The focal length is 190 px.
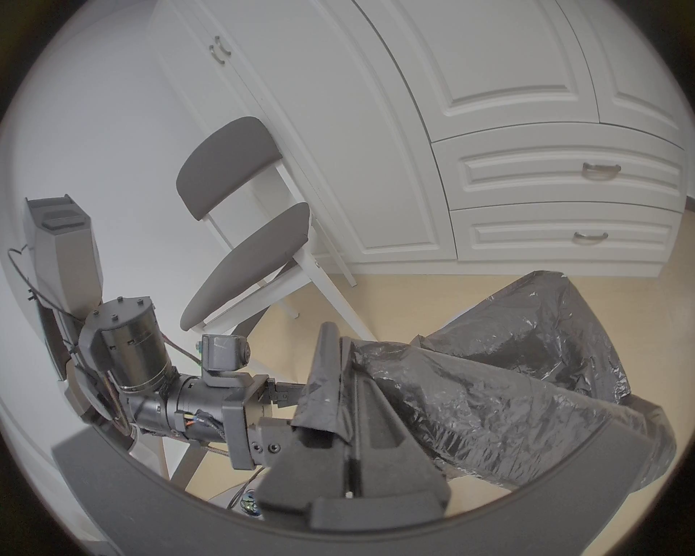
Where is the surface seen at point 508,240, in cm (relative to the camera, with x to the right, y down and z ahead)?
(44.3, -10.6, 41.4)

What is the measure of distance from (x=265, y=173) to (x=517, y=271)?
3.125 feet

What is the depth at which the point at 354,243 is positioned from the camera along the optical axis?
73.4 cm

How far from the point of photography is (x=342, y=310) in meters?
0.418

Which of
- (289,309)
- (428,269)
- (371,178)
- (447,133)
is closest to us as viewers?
(447,133)

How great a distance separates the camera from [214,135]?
0.421 meters

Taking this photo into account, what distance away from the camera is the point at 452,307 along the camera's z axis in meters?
0.540

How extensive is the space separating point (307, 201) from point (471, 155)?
547mm

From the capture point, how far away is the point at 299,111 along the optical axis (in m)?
0.400

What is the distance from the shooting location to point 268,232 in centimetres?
46.7

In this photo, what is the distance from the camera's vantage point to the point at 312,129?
0.432 m

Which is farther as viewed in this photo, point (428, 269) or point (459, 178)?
point (428, 269)

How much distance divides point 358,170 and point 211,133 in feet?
2.277

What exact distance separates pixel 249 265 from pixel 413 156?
1.450 feet

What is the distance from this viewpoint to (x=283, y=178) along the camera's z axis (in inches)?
21.68

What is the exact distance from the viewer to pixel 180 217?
710 mm

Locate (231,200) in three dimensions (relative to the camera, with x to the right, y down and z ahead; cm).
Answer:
(-53.7, -36.0, 73.9)

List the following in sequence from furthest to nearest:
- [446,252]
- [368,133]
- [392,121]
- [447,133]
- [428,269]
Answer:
[428,269] → [446,252] → [368,133] → [392,121] → [447,133]

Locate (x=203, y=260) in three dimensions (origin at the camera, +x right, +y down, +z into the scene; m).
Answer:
(-0.744, -0.095, 0.814)

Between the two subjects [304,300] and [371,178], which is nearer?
[371,178]

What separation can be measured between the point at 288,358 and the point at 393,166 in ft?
2.546

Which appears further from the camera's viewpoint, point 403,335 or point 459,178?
point 403,335

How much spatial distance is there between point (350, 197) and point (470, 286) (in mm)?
491
